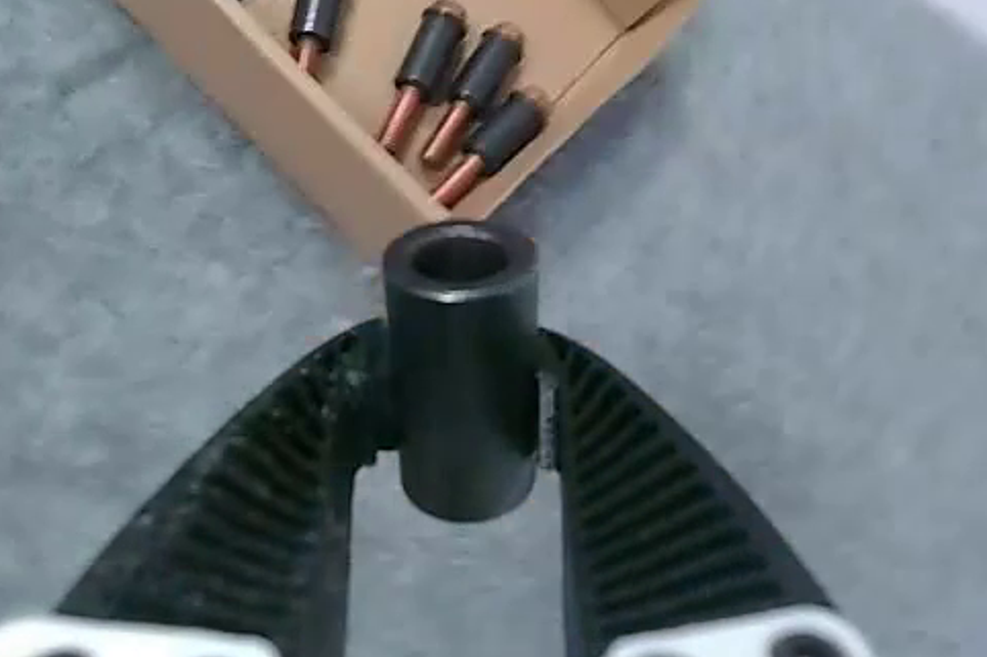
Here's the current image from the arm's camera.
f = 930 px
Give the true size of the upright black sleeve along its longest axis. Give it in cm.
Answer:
4 cm
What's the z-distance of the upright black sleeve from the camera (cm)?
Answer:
12 cm
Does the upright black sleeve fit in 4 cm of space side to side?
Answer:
Yep
